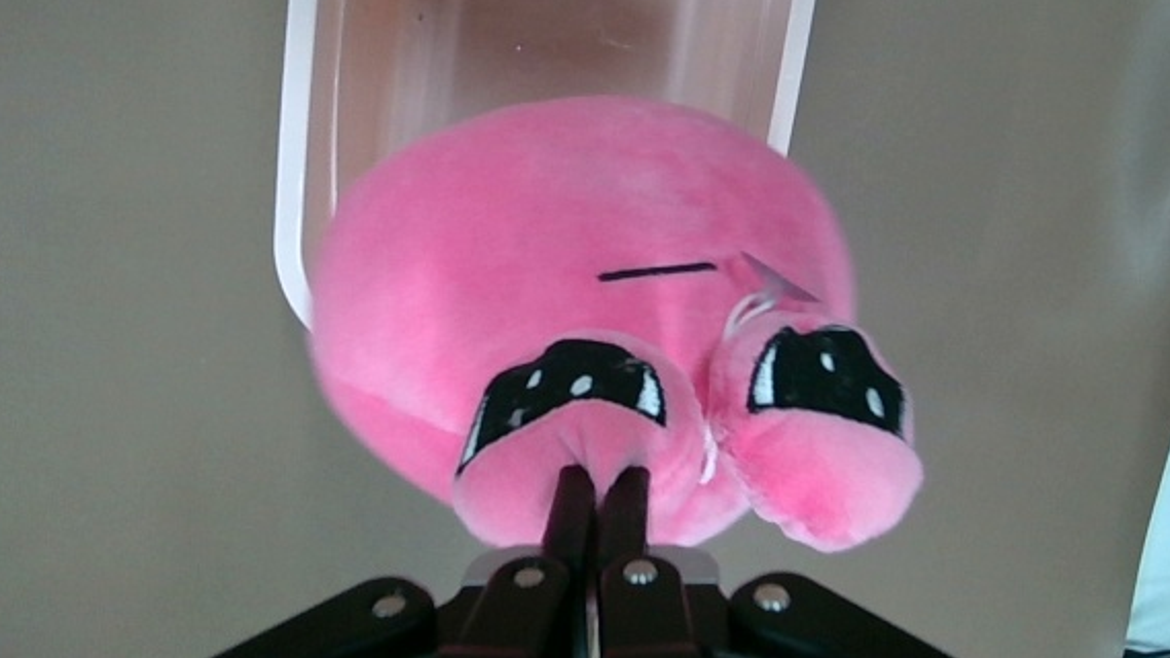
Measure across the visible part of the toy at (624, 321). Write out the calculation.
True size ≈ 15.8 cm
Edge pixels: (312, 316), (851, 326)
Size in pixels = √((851 − 312)² + (326 − 316)²) = 539 px
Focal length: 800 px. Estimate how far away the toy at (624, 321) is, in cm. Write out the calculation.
Distance from the camera = focal length × true size / size in pixels = 800 × 15.8 / 539 = 23.5 cm
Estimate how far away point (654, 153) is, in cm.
24.4
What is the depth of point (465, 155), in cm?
24.6
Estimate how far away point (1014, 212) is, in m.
0.574
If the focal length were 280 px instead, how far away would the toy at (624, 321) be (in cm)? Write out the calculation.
Distance from the camera = focal length × true size / size in pixels = 280 × 15.8 / 539 = 8.2 cm
